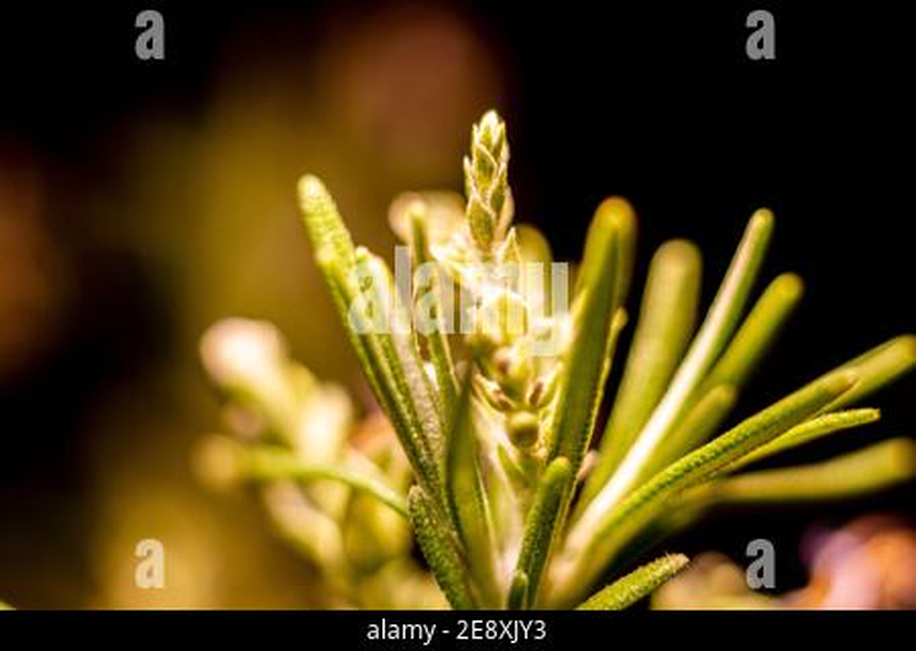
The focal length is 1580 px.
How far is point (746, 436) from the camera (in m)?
0.075
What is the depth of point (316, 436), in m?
0.105
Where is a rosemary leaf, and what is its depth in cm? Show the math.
Location: (689, 369)
Opposite edges: (583, 536), (770, 214)
Span in pixels = √((770 − 583)² + (536 − 214)²) = 372 px
True span ≈ 2.0 cm
Distance from the camera = focal length × true span ÷ span in pixels = 1580 × 2.0 ÷ 372 = 8.5 cm
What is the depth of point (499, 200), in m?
0.076
